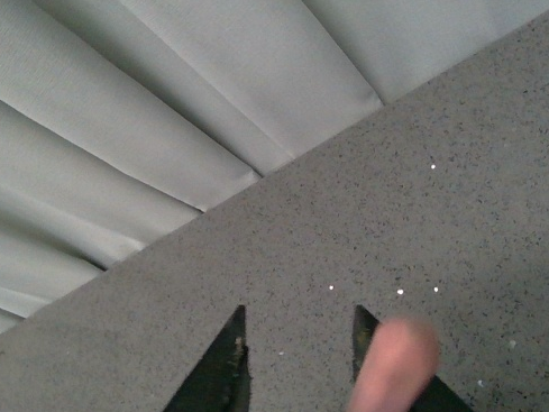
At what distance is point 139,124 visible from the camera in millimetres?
374

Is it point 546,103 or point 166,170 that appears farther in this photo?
point 166,170

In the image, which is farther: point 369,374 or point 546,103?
point 546,103

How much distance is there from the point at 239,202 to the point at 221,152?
0.199 feet

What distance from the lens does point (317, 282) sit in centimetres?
36.5

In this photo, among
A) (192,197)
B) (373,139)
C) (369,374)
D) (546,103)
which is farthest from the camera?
(192,197)

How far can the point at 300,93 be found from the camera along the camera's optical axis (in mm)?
377

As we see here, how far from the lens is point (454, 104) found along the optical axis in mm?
361

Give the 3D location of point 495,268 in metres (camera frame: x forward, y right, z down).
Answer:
(0.288, 0.140, 0.040)

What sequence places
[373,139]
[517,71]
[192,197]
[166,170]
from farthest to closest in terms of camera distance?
[192,197], [166,170], [373,139], [517,71]

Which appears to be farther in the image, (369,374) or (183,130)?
(183,130)

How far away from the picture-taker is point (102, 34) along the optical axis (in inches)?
13.26

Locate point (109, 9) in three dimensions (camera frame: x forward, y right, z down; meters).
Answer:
(0.316, -0.118, -0.141)

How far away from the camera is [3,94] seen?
0.32 m

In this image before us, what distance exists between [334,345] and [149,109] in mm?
241

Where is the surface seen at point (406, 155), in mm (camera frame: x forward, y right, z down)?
(367, 107, -41)

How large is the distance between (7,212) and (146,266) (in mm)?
169

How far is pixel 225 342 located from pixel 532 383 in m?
0.24

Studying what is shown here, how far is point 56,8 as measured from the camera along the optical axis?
31.8 cm

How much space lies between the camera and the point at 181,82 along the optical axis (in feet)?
1.22

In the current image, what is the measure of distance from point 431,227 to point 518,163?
0.07 m

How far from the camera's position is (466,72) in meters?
0.37

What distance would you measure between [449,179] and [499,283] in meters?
0.09
